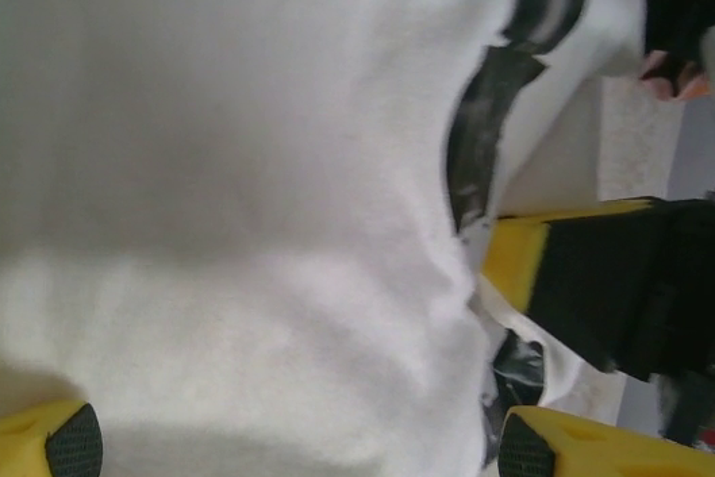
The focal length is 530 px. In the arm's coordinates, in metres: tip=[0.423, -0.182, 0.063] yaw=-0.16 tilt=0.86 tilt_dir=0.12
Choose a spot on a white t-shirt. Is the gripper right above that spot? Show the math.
White t-shirt: pixel (183, 208)
Spot straight below the gripper: (203, 379)
Offset right in the picture ≈ 0.000 m
Offset up in the picture ≈ 0.036 m
Picture right, in the arm's axes = (cos(yaw), sin(yaw)) = (cos(-0.16), sin(-0.16)) = (0.987, -0.159)
Picture up, in the arm's axes = (-sin(yaw), cos(yaw)) = (0.159, 0.987)
Move = offset right × picture right + offset up × picture up = 0.000 × (0.987, -0.159) + 0.036 × (0.159, 0.987) = (0.006, 0.036) m
Target = tip + move = (0.423, -0.182) + (0.006, 0.036) = (0.429, -0.146) m
Length of the move = √(0.006² + 0.036²) = 0.036 m
Lined up (within 0.02 m)? 0.036 ≥ 0.02, so no
